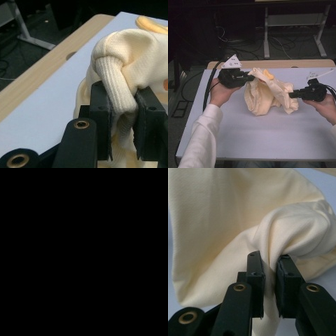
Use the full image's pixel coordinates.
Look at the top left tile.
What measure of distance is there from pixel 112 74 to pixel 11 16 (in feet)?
6.208

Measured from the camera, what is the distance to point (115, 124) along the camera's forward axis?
0.091 m

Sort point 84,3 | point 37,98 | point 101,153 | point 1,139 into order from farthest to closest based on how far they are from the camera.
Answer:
point 84,3 > point 37,98 > point 1,139 > point 101,153

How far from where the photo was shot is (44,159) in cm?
6.4

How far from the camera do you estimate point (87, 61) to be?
0.469 meters

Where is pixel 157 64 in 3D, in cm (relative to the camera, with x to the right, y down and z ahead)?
(3.8, -1.0, 9.3)

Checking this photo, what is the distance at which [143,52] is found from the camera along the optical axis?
0.094 metres

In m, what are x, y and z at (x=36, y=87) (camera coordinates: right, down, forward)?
(-0.116, 0.009, 0.466)

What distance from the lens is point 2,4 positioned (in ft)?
5.398

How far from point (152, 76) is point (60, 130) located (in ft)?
0.913

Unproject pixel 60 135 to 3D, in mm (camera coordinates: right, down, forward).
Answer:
(-41, 93, 338)

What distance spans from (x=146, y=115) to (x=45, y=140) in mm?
291

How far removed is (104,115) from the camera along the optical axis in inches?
3.08

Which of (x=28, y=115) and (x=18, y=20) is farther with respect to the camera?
(x=18, y=20)

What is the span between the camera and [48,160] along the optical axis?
0.065 m

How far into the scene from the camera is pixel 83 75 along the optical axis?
0.436 meters

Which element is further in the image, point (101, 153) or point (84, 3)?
point (84, 3)

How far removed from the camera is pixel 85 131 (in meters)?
0.068

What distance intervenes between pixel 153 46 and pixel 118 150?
5.8cm

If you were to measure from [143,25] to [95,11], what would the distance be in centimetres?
132.2

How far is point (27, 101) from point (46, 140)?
0.112 metres

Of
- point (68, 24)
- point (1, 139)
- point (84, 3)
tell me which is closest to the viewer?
point (1, 139)

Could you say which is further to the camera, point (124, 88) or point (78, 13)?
point (78, 13)
